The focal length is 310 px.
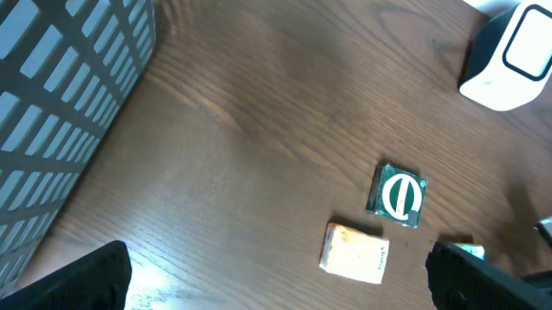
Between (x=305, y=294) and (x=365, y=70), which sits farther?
(x=365, y=70)

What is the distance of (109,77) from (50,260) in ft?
0.651

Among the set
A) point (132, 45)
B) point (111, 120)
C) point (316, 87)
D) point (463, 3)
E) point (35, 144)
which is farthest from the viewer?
point (463, 3)

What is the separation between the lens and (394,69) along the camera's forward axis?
0.430m

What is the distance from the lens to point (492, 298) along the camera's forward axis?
6.5 centimetres

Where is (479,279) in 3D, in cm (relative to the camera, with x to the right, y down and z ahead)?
(4.7, 2.9, 7.1)

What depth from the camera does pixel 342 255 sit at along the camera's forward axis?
0.352 m

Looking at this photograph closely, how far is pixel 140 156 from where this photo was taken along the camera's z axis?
1.120 ft

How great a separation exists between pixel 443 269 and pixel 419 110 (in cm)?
39.1

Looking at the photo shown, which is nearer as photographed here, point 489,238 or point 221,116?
point 221,116

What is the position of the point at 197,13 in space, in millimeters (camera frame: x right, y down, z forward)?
(-97, -174, 376)

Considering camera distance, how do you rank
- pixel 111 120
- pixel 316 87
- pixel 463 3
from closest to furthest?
pixel 111 120, pixel 316 87, pixel 463 3

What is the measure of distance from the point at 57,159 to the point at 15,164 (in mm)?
57

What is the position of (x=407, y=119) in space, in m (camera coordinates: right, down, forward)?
(0.182, -0.050, 0.425)

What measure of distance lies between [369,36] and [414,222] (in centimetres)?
25.6

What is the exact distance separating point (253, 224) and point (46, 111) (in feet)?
0.767

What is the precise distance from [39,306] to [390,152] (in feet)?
1.327

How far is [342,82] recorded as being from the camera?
0.410 m

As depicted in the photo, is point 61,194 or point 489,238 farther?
point 489,238

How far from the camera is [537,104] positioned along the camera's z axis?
483 mm

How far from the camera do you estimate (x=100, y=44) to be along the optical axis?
0.213 m

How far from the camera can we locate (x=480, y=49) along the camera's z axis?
1.431 feet

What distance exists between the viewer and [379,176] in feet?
1.271
